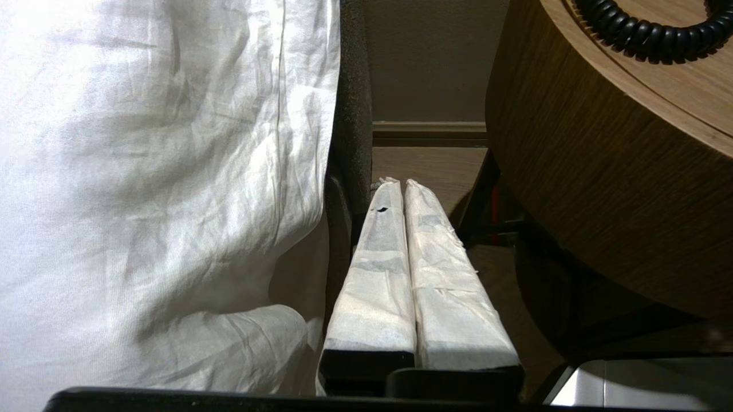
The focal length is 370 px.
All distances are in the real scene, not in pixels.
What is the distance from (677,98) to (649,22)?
0.049m

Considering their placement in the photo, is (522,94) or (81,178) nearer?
(81,178)

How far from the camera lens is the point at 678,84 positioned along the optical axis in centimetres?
22.5

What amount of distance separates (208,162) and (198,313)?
0.074 meters

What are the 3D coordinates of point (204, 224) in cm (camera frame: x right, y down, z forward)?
(-7.8, 0.5, 17.7)

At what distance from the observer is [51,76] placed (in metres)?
0.141

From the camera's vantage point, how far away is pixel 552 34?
0.248 m

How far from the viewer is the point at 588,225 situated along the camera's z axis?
30.0 centimetres

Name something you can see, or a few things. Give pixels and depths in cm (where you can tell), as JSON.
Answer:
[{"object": "round wooden table", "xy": [601, 188], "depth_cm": 26.6}, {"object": "hanging white sheet", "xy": [160, 171], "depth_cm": 16.5}, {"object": "coiled black cord", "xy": [647, 37]}]

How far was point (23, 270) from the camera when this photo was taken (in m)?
0.130

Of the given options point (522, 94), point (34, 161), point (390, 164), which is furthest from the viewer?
point (390, 164)

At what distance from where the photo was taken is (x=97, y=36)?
15.0 cm

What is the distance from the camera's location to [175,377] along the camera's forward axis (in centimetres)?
15.8

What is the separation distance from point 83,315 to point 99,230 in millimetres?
32

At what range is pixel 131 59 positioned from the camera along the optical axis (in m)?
0.157

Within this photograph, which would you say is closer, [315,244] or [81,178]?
[81,178]

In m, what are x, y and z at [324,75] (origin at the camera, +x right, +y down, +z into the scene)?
(-0.029, -0.091, 0.247)

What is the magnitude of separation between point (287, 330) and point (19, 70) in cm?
18.1
